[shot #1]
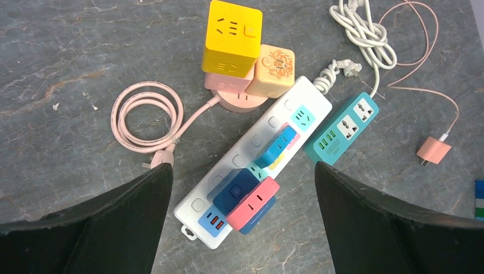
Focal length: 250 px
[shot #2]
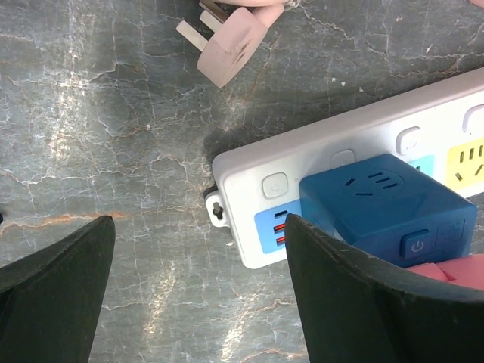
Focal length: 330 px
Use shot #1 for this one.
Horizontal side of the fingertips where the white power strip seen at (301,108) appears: right
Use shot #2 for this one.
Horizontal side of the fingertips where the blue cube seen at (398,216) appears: right
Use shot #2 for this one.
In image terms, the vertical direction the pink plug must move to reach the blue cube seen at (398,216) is down.
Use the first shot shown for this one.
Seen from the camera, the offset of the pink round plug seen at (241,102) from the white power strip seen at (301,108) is 9.9 cm left, 0.5 cm up and 2.6 cm back.
